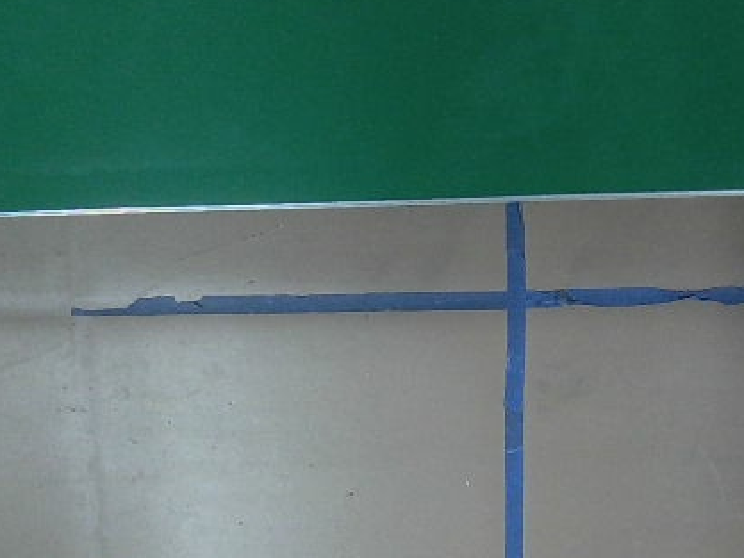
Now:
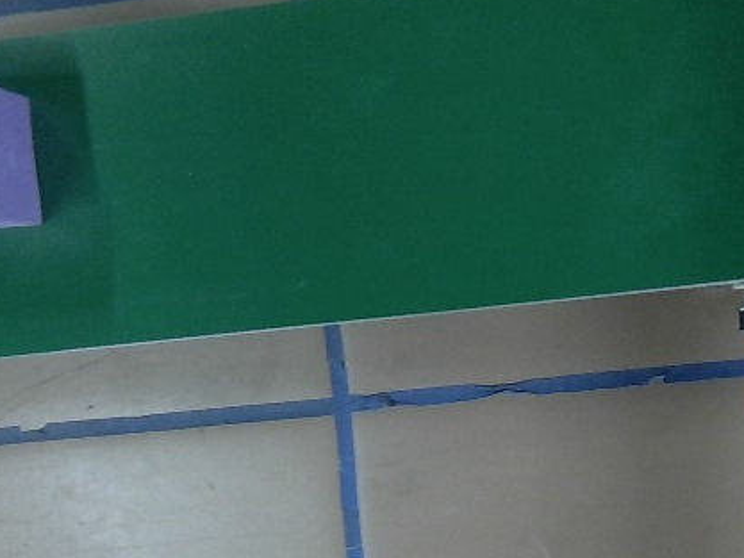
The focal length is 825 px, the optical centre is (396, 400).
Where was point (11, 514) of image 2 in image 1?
[157, 389]
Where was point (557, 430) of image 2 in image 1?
[741, 342]
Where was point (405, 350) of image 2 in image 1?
[591, 246]
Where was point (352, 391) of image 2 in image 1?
[529, 286]
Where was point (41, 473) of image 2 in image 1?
[193, 348]
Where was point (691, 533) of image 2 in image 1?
out of view
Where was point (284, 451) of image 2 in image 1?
[451, 344]
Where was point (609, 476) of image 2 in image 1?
out of view
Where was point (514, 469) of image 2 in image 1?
[691, 380]
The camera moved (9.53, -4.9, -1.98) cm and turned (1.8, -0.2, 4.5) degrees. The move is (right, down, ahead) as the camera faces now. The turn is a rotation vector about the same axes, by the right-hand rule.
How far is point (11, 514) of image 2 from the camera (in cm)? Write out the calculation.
In image 1: (157, 389)
Lens distortion: small
With the camera's turn undone = (157, 389) rotated by (-1.8, 0.2, -4.5) degrees = (161, 434)
Disparity in x = 161 − 11 = 150 px
Pixels from centre = 161 − 396 = -235 px
Depth = (focal length × move right − pixels from centre × move ahead) ÷ disparity = (825 × 9.53 − (-235) × (-1.98)) ÷ 150 = (7862.25 − 465.3) ÷ 150 = 7396.95 ÷ 150 = 49.3 cm
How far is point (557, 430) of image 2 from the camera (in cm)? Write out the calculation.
In image 1: (741, 342)
Lens distortion: small
With the camera's turn undone = (741, 342) rotated by (-1.8, 0.2, -4.5) degrees = (739, 341)
Disparity in x = 739 − 557 = 182 px
Pixels from centre = 739 − 396 = 343 px
Depth = (focal length × move right − pixels from centre × move ahead) ÷ disparity = (825 × 9.53 − 343 × (-1.98)) ÷ 182 = (7862.25 − (-679.14)) ÷ 182 = 8541.39 ÷ 182 = 46.9 cm
